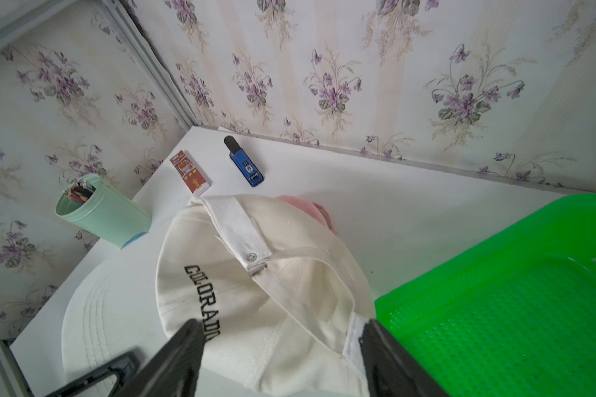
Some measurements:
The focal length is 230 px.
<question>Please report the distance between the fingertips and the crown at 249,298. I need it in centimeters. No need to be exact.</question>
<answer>12 cm</answer>
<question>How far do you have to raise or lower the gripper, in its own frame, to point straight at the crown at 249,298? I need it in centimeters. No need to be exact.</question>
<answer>down: 8 cm</answer>
